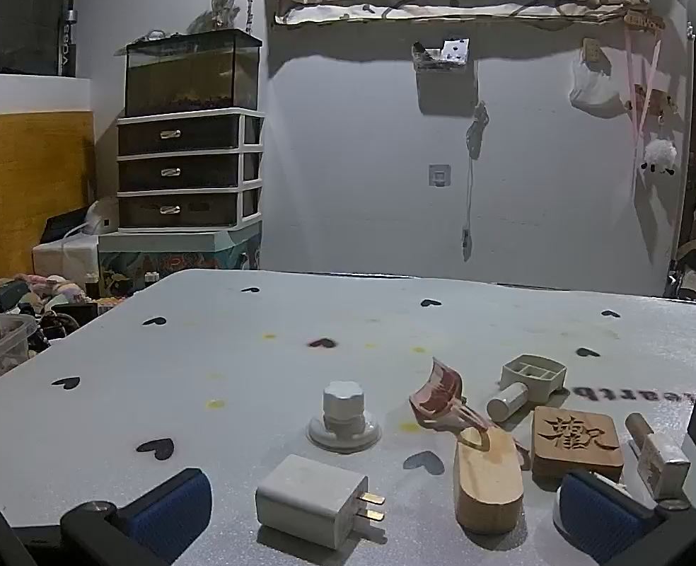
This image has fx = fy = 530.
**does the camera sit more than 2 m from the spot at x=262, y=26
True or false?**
False.

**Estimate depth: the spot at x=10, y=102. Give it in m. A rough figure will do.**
About 1.1 m.

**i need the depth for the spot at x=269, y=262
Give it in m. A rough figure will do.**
About 1.5 m.

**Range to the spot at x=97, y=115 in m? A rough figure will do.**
About 1.4 m.

